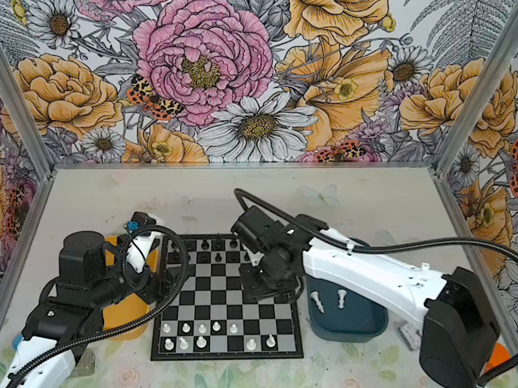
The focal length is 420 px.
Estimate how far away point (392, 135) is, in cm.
120.7
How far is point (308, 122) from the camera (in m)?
1.16
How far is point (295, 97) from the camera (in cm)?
109.7
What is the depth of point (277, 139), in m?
1.21
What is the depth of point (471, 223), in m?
1.15
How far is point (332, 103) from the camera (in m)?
1.11
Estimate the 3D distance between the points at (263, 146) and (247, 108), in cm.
14.6
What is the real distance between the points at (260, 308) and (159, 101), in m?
0.59
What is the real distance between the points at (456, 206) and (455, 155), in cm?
14.9
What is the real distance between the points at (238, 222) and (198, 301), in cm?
31.6
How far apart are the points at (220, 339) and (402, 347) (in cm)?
39.0
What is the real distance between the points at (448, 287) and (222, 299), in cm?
53.0
